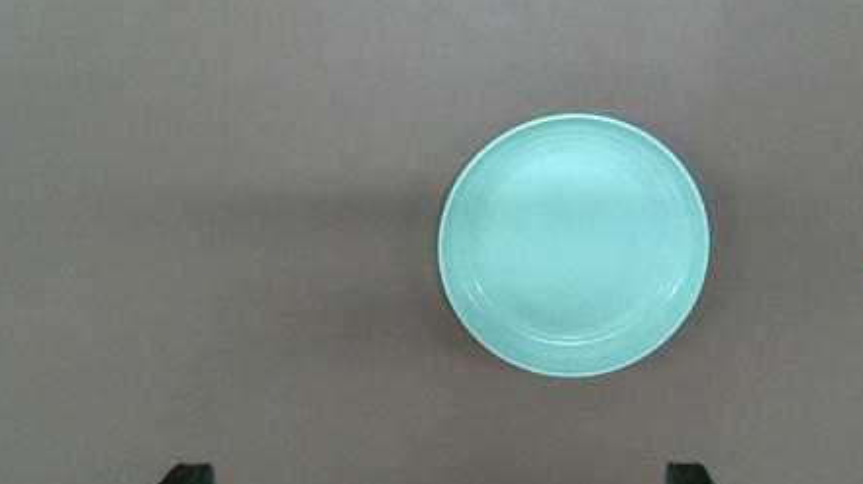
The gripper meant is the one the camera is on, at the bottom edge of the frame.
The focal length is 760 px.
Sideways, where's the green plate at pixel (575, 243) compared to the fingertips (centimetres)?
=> right 7.4 cm
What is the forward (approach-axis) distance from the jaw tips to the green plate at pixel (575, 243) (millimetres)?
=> 409 mm
